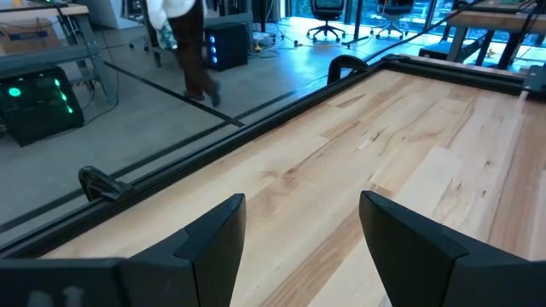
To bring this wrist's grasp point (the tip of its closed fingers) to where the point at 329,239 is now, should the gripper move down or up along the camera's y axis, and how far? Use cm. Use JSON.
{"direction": "down", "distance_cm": 6.7}

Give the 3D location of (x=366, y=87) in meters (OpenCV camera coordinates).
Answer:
(0.211, -0.160, 0.642)

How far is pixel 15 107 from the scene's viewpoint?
1.94 m

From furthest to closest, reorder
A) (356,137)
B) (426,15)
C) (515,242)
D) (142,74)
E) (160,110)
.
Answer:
(426,15) → (142,74) → (160,110) → (356,137) → (515,242)

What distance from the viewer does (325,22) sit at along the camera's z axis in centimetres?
491.3

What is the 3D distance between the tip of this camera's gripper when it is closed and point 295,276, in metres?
0.17

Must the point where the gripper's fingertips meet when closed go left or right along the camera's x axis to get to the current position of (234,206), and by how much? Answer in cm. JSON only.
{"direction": "left", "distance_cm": 2.4}

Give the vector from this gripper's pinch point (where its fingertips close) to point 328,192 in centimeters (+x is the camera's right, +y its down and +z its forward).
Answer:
(5.6, 2.6, 23.6)

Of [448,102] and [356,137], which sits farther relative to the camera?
[448,102]

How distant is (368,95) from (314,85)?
2410mm

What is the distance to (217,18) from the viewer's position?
326.9 cm

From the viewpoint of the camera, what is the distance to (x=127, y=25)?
4.82m

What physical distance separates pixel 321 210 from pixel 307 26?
548.1 cm

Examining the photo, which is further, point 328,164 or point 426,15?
point 426,15

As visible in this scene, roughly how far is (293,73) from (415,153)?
117.24 inches

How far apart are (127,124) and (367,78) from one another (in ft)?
7.05

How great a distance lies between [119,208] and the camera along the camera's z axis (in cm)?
31.8

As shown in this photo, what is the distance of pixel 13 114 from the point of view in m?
1.94

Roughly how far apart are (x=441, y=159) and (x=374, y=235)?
374 mm

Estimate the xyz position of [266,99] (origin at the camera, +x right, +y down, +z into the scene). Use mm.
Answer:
(-89, -544, 2646)

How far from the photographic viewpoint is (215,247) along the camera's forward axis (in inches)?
2.73

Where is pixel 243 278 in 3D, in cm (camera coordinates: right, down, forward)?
(-2.9, 11.1, 25.1)

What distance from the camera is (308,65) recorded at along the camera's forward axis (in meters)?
3.46

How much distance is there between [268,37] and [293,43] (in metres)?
0.44

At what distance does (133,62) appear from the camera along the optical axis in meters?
3.69

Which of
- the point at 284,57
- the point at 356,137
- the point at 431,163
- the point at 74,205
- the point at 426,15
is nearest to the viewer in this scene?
the point at 431,163
